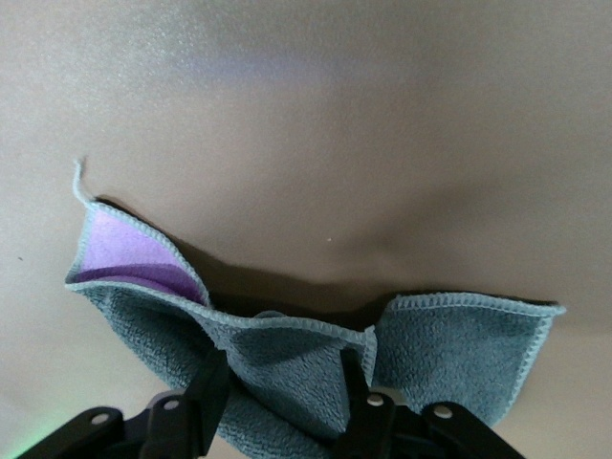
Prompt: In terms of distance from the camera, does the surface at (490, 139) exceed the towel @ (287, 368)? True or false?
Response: false

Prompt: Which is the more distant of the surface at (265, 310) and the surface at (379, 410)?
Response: the surface at (265, 310)

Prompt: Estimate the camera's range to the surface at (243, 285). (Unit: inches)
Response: 7.2 in

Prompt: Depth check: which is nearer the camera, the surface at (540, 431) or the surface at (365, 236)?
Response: the surface at (365, 236)

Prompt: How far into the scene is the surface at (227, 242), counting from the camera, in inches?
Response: 6.6 in

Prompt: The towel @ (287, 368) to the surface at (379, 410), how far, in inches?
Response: 2.6 in

